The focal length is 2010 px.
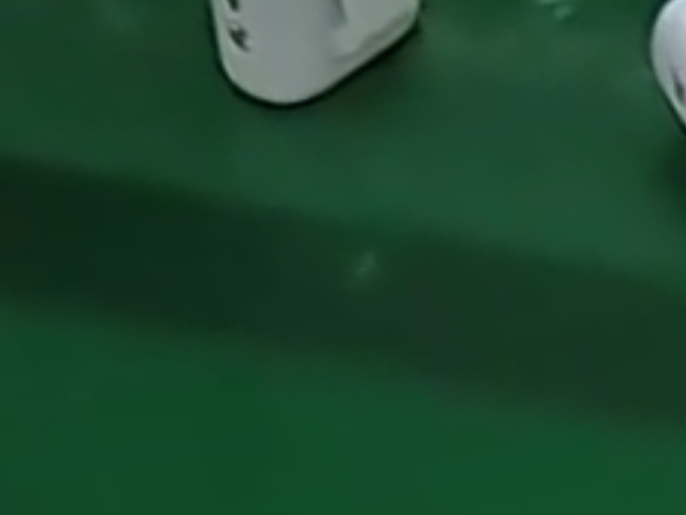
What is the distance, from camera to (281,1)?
1.876 ft

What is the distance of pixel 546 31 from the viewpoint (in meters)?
0.702

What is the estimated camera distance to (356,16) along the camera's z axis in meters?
0.580

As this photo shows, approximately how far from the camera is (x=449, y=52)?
705 mm

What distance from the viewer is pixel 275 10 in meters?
0.574
